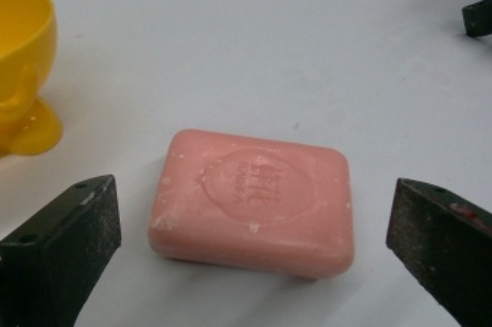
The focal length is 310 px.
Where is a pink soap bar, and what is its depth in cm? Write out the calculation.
Position in the image: (253, 208)
Opposite edges: (158, 190), (351, 217)
Size in pixels = sqrt((351 - 158)**2 + (217 - 190)**2) = 195 px
Real size ~ 7.2 cm
Distance from the camera = focal length * real size / size in pixels = 310 * 7.2 / 195 = 11.4 cm
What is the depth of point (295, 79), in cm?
19.5
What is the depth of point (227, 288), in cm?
12.7
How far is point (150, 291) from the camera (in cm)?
12.5
